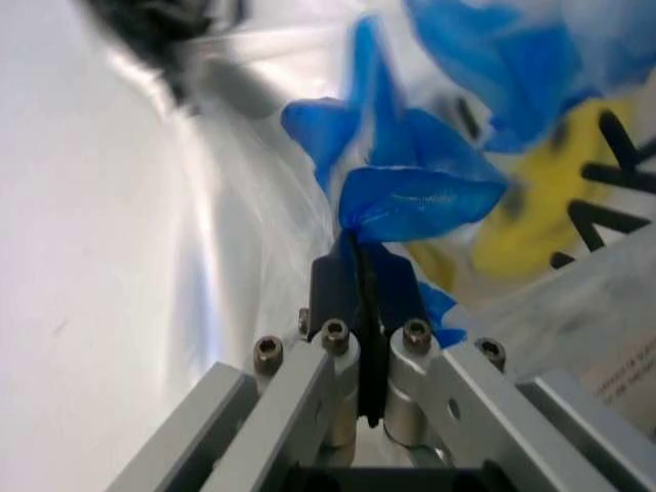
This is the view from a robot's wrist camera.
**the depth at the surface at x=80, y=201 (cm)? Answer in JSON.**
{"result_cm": 17}

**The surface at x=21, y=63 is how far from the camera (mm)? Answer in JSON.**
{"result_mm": 162}

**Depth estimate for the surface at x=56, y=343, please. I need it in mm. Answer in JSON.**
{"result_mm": 169}

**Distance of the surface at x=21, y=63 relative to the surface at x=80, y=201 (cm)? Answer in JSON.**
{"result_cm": 6}

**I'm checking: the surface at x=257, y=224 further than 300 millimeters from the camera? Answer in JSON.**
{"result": false}

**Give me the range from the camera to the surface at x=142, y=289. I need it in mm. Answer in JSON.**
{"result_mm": 184}

